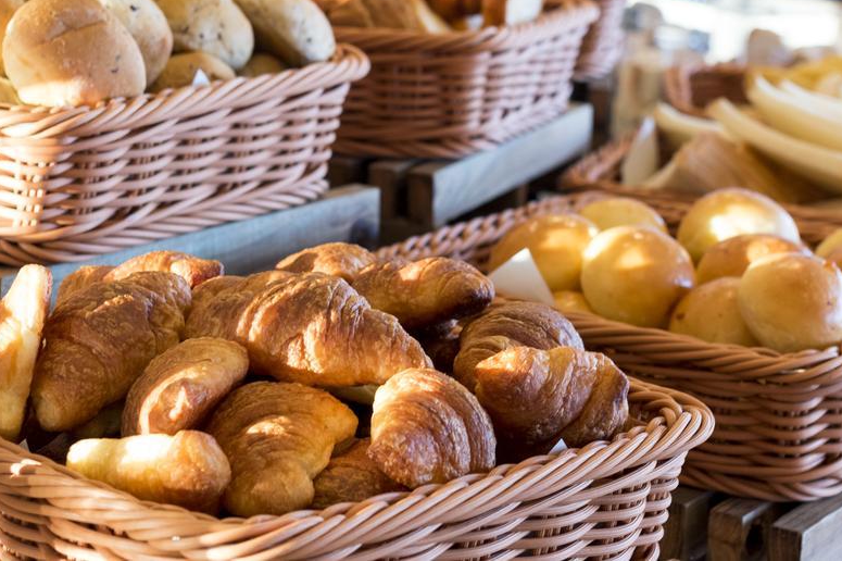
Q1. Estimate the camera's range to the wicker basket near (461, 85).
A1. Measured from the camera, the wicker basket near (461, 85) is 1.71 m away.

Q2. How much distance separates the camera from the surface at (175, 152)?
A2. From where the picture was taken, the surface at (175, 152) is about 1.43 m away.

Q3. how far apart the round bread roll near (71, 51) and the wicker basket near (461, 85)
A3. Going straight from the round bread roll near (71, 51) to the wicker basket near (461, 85) covers 0.45 m.

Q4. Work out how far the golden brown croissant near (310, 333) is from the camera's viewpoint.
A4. Looking through the camera, the golden brown croissant near (310, 333) is about 1.15 m away.

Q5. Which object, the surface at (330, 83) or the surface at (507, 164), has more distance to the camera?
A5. Between the surface at (330, 83) and the surface at (507, 164), the greater distance from the camera belongs to the surface at (507, 164).

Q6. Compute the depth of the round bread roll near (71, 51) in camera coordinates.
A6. Seen from the camera, the round bread roll near (71, 51) lies at a depth of 1.36 m.

